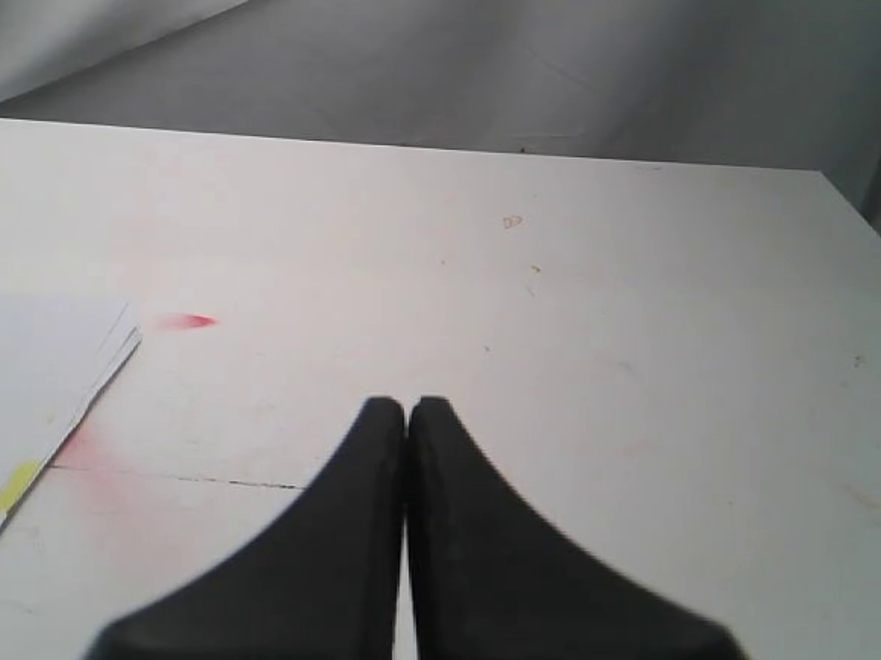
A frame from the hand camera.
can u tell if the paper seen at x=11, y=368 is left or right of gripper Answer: left
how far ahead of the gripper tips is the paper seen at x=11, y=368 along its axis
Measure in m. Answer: roughly 0.256 m
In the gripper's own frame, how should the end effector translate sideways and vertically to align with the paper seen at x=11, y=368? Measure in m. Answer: 0.200 m to the left, 0.107 m down
